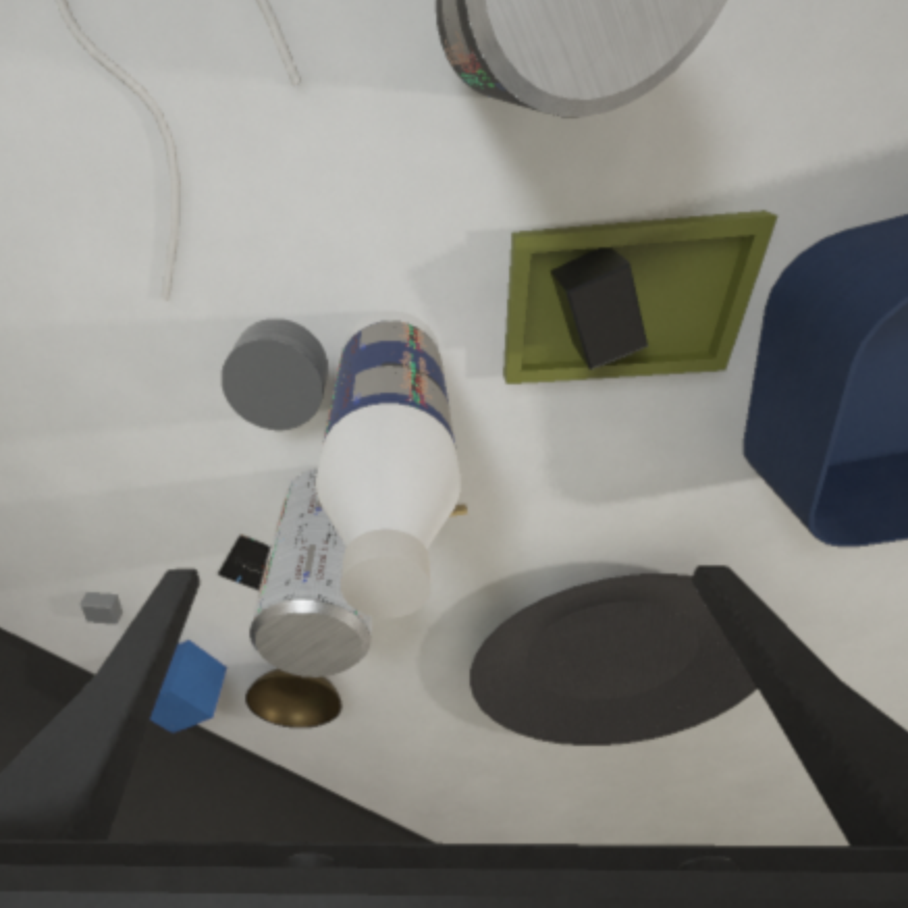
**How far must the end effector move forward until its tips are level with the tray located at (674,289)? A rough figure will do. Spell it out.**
twenty-two centimetres

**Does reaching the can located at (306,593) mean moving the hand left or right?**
left

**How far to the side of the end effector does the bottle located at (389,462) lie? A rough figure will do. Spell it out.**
left by one centimetre

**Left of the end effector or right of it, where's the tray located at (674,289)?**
right

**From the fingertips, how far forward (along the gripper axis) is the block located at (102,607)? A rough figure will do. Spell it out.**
twenty-three centimetres

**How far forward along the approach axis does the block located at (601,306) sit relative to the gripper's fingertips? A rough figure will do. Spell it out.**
eighteen centimetres

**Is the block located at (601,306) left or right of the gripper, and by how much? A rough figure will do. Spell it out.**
right by nine centimetres

